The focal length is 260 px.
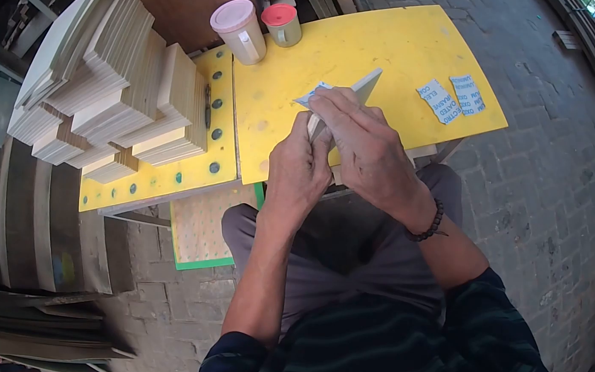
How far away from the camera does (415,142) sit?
1.549 ft

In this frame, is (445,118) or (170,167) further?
(170,167)

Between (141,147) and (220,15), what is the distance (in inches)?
13.27

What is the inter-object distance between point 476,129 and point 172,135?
632mm

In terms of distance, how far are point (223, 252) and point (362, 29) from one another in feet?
2.667

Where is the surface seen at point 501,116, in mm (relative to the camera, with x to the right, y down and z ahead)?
(449, -144, 432)

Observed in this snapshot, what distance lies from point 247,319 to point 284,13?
609mm

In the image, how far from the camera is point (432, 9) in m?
0.530

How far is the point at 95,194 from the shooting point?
1.974 ft

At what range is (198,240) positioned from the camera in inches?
35.10

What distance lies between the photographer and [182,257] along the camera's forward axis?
887 mm

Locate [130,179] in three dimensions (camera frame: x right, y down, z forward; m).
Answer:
(-0.439, -0.009, 0.591)

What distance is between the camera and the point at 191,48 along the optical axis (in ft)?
1.884

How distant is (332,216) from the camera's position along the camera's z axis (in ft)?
3.476

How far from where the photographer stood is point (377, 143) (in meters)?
0.230

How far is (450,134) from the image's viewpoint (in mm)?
455

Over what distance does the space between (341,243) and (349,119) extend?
81.2 centimetres

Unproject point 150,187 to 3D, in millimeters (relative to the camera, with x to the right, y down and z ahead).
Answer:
(-360, 8, 571)

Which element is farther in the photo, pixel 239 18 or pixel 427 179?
pixel 427 179

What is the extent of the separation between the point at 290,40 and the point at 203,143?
314 millimetres

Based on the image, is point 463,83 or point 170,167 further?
point 170,167
